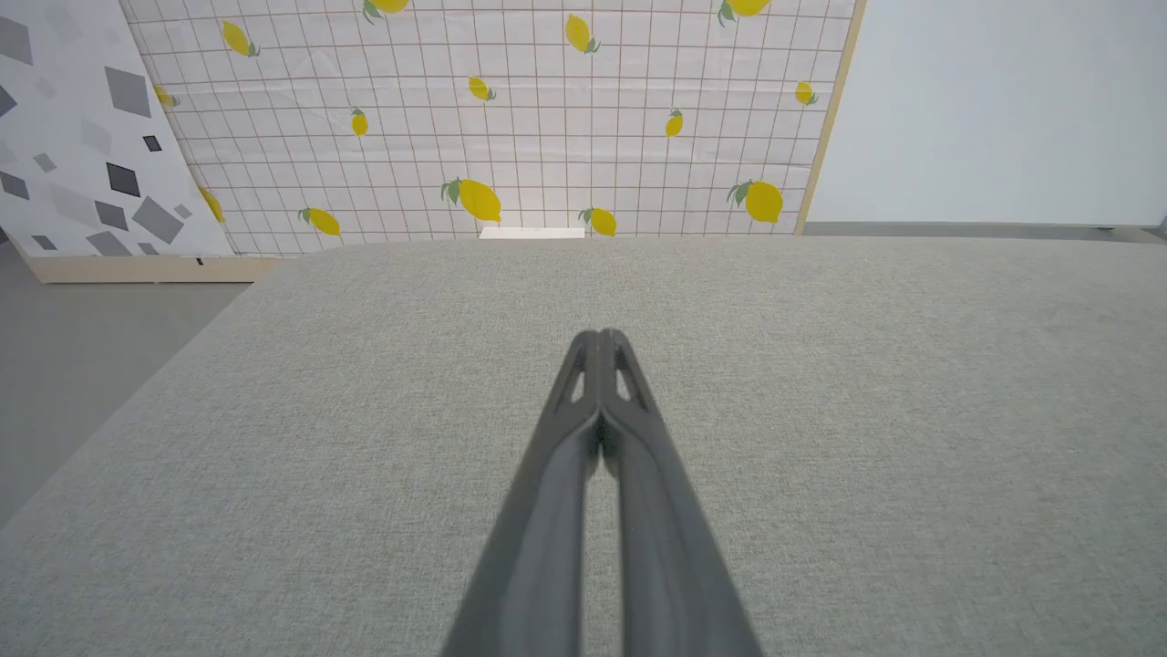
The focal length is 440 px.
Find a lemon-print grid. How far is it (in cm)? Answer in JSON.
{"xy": [561, 144], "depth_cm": 85.9}
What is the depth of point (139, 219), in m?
0.94
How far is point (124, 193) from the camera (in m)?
0.90
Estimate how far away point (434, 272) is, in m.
0.38
